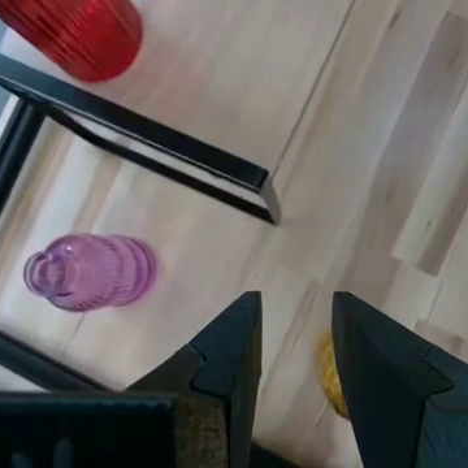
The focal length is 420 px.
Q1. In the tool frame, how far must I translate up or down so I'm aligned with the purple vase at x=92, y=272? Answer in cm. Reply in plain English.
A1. The up/down move of the end effector in its own frame that lines it up with the purple vase at x=92, y=272 is 7.3 cm down.

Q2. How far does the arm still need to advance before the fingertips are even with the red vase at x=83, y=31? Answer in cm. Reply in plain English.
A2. Along where the gripper points, the separation between its tips and the red vase at x=83, y=31 is 14.2 cm.

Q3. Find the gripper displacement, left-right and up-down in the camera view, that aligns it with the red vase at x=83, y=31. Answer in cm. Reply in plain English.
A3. The planar move that aligns the end effector with the red vase at x=83, y=31 is 10.4 cm to the left and 8.2 cm up.

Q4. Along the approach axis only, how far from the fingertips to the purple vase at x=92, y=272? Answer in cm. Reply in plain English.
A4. Along where the gripper points, the separation between its tips and the purple vase at x=92, y=272 is 18.3 cm.

